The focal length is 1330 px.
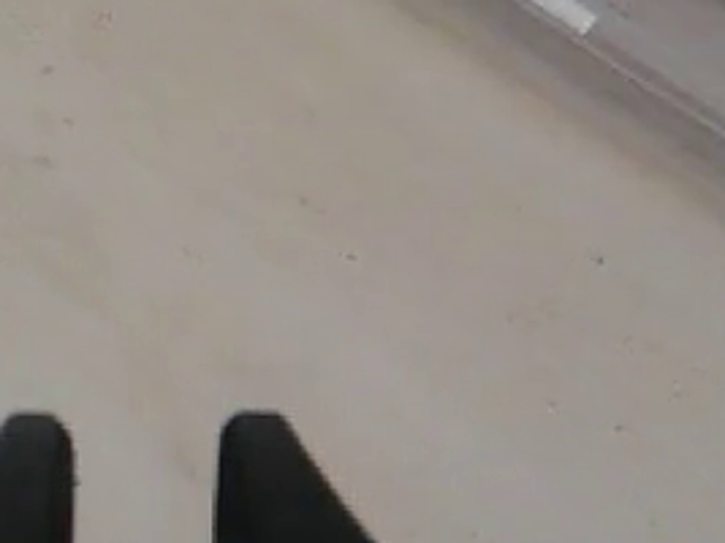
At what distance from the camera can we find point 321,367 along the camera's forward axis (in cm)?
34.1

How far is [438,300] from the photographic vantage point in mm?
350

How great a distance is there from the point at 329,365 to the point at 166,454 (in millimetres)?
46

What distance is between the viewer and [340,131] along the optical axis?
363mm

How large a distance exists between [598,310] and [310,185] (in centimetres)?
7.9

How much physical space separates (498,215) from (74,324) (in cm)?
11.4

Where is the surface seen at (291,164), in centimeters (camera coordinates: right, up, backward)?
(-1.9, 2.9, -35.8)

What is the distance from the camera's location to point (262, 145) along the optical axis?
359mm

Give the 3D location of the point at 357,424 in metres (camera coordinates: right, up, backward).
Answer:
(-0.002, -0.038, -0.337)

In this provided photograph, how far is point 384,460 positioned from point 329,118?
9.3 cm

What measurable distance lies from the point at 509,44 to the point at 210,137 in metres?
0.087

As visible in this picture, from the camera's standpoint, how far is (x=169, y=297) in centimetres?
34.3

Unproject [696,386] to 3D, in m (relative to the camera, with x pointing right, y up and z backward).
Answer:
(0.080, -0.027, -0.349)

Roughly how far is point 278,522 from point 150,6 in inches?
11.51

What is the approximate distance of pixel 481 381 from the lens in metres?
0.344

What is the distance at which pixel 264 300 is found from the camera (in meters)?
0.345

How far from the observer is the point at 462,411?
1.118ft

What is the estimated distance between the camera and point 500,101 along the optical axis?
0.371 m
